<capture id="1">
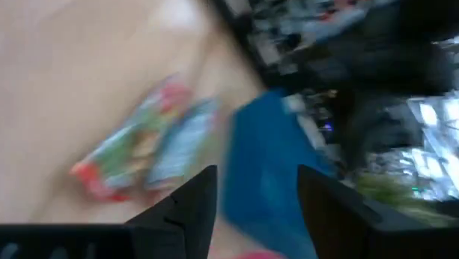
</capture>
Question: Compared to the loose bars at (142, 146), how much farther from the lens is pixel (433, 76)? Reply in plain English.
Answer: The distance from the camera to pixel (433, 76) exceeds that to the loose bars at (142, 146) by 4.4 cm.

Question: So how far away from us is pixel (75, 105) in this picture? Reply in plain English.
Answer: The depth of pixel (75, 105) is 15.8 cm.

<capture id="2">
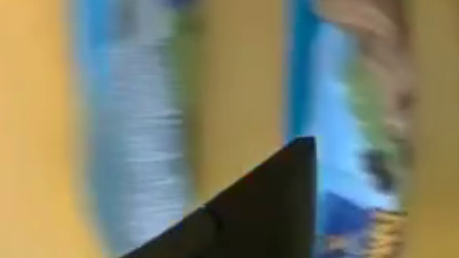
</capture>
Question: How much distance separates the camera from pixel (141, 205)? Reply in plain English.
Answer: Pixel (141, 205) sits 17.3 cm from the camera.

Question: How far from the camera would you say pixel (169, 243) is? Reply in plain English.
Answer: Seen from the camera, pixel (169, 243) lies at a depth of 6.9 cm.

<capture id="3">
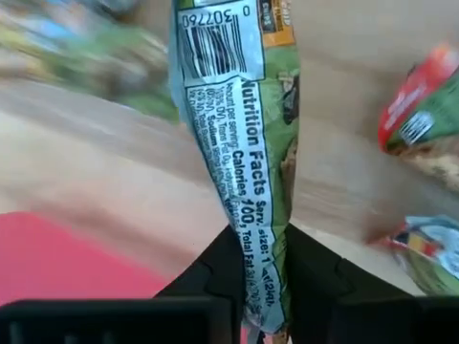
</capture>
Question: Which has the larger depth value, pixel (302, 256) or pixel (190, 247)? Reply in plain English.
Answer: In terms of distance to the camera, between pixel (302, 256) and pixel (190, 247) the larger belongs to pixel (190, 247).

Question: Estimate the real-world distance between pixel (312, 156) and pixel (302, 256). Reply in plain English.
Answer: The distance separating pixel (312, 156) and pixel (302, 256) is roughly 6.8 cm.

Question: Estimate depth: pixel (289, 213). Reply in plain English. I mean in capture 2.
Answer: The depth of pixel (289, 213) is 8.1 cm.

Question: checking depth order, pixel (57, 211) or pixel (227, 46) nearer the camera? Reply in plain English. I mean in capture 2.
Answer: Comparing pixel (57, 211) and pixel (227, 46), the smaller distance from the camera belongs to pixel (227, 46).

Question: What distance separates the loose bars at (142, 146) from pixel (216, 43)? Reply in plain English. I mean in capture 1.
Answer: The Euclidean distance from the loose bars at (142, 146) to pixel (216, 43) measures 24.9 cm.

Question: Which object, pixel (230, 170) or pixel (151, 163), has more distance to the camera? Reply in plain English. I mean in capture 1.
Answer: Looking at pixel (230, 170) and pixel (151, 163), the one further back is pixel (230, 170).

